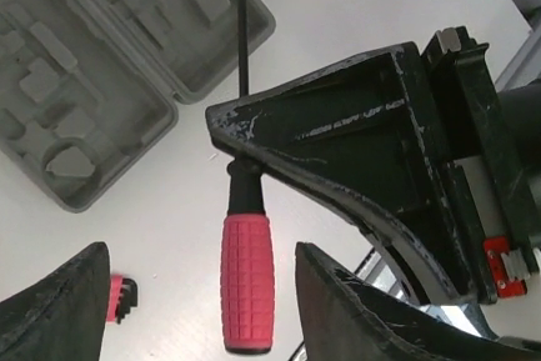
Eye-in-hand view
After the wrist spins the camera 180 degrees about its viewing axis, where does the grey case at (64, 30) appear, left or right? right
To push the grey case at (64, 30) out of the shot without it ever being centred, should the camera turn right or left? right
